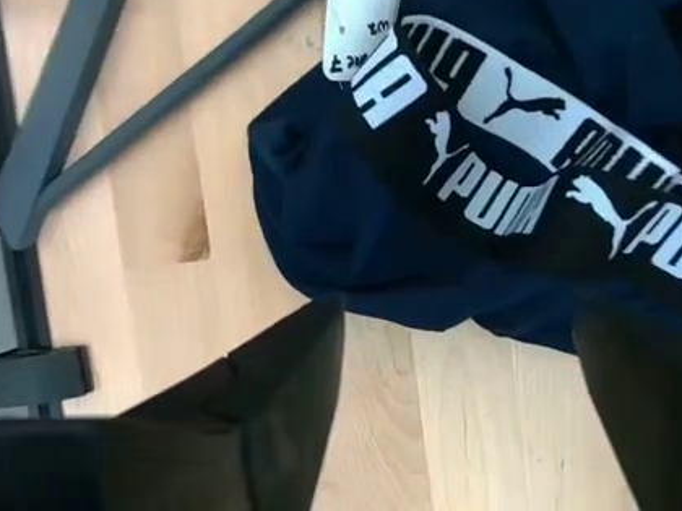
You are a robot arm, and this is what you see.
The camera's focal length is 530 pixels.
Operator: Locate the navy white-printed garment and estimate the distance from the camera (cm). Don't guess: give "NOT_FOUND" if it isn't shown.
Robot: (536,171), 22 centimetres
